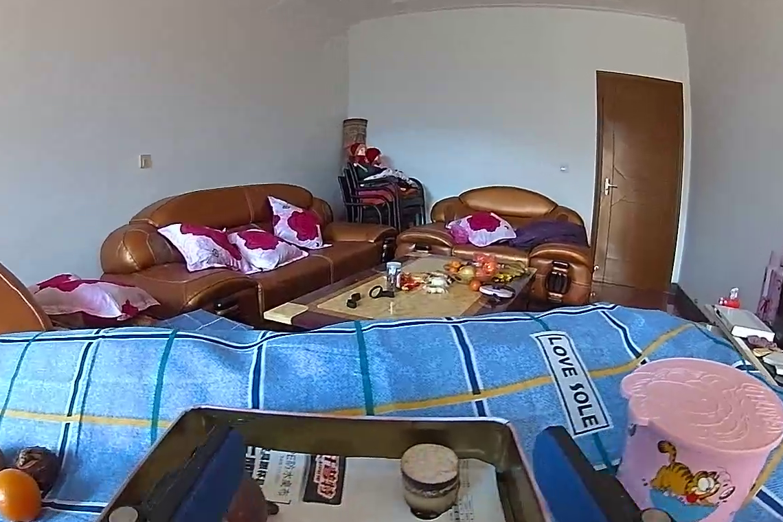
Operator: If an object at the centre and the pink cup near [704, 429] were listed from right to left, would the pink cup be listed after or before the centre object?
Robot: before
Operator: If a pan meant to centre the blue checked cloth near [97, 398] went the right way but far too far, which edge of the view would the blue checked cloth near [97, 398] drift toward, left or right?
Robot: right
